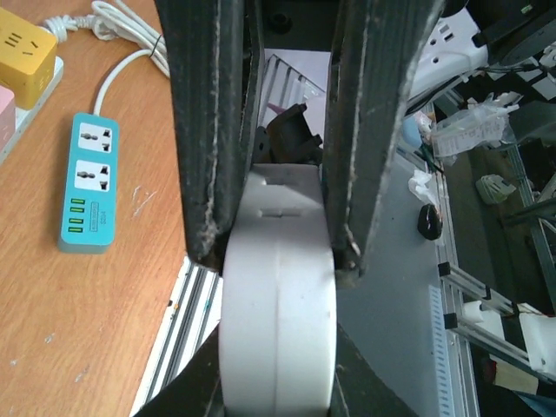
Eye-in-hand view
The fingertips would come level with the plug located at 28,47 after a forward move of 27.8cm.
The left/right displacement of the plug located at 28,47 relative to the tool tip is 23.9cm left.
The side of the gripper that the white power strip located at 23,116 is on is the left.
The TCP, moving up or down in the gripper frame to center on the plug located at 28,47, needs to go 6.8cm up.
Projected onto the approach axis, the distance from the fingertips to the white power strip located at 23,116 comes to 27.9cm.
